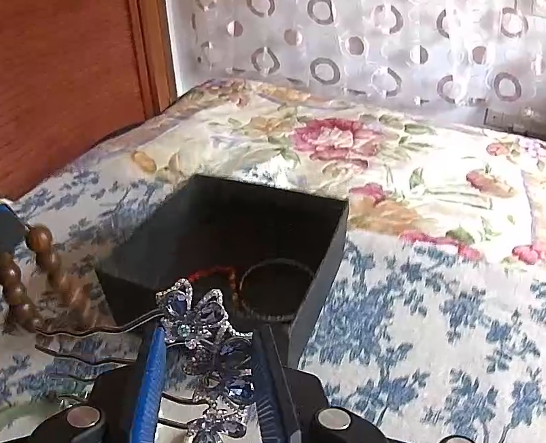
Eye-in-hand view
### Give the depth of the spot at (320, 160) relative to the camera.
That's 108.8 centimeters.

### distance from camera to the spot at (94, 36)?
I'd estimate 109.0 centimeters.

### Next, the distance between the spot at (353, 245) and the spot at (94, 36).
It comes to 111.4 centimeters.

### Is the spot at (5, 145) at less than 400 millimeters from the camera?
no

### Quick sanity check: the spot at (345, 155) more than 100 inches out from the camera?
no

